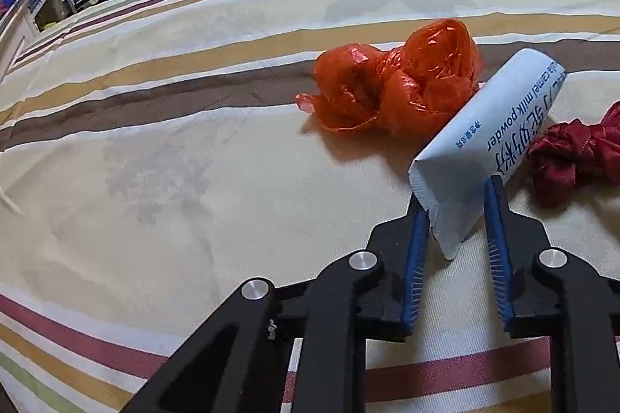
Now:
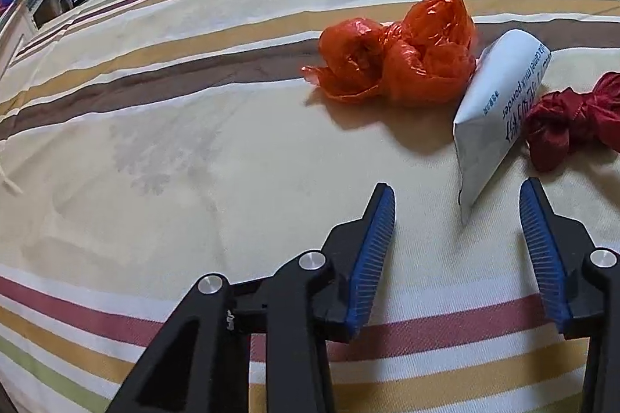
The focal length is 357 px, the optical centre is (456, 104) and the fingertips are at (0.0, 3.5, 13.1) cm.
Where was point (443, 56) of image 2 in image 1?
[445, 90]
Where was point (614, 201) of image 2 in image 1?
out of view
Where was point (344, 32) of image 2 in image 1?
[339, 62]
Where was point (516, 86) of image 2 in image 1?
[509, 113]
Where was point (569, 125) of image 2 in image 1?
[576, 160]
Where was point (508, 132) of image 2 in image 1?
[500, 164]
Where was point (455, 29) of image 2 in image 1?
[458, 60]
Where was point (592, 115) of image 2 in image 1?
[600, 150]
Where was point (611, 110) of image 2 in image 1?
out of view
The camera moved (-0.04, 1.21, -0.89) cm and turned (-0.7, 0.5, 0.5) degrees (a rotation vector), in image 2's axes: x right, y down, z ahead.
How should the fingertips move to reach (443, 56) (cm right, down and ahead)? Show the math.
Match in image 1: (445, 90)
Lens distortion: small
Corrected for the turn = (445, 90) rotated by (0.7, -0.5, -0.5) degrees = (442, 86)
Parallax in y = 86 − 56 = 30 px
Pixels from centre = 86 − 104 = -18 px
Depth = (focal length × move down − pixels from centre × move ahead) ÷ parallax = (357 × 1.21 − (-18) × (-0.89)) ÷ 30 = (431.97 − 16.02) ÷ 30 = 415.95 ÷ 30 = 13.9 cm
Right of the camera = (x − centre x) × depth ÷ focal length = (443 − 456) × 13.9 ÷ 357 = -0.5 cm
Down from the camera = (y − centre y) × depth ÷ focal length = (56 − 104) × 13.9 ÷ 357 = -1.9 cm
Offset = (right, down, depth) − fingertips = (-0.5, -1.9, 13.9) − (0.0, 3.5, 13.1) = (-0.5, -5.4, 0.8) cm
If I closed now, would that point be between the fingertips? no
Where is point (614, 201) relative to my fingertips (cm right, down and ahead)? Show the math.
Match in image 1: out of view, so can't triangulate
Depth by eye ≈ 13.7 cm
Right of the camera ≈ 6.7 cm
Down from the camera ≈ 4.1 cm
Offset = (right, down, depth) − fingertips = (6.7, 4.1, 13.7) − (0.0, 3.5, 13.1) = (6.7, 0.6, 0.6) cm
If I closed now, would that point be between the fingertips? no
